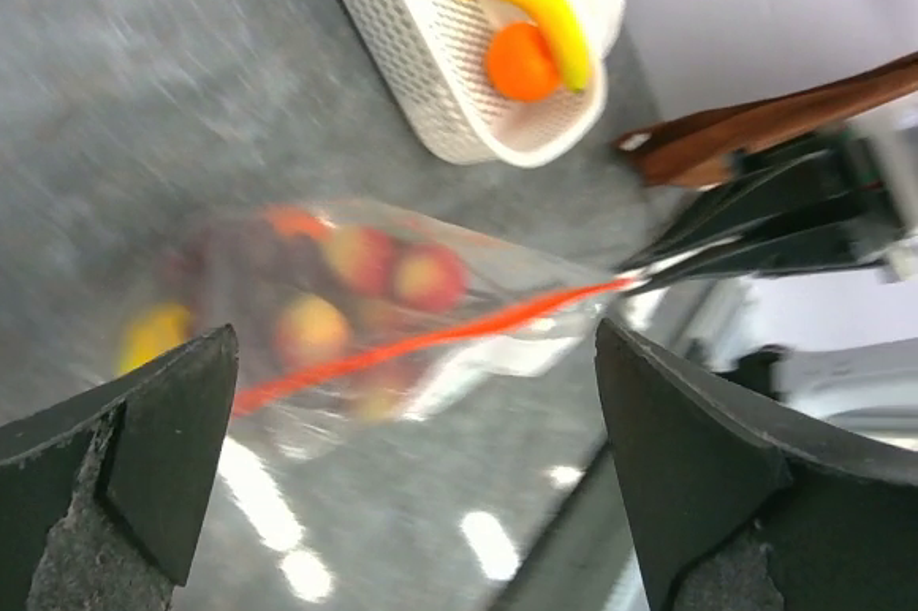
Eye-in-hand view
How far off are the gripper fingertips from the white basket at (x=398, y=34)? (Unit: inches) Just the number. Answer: 15.7
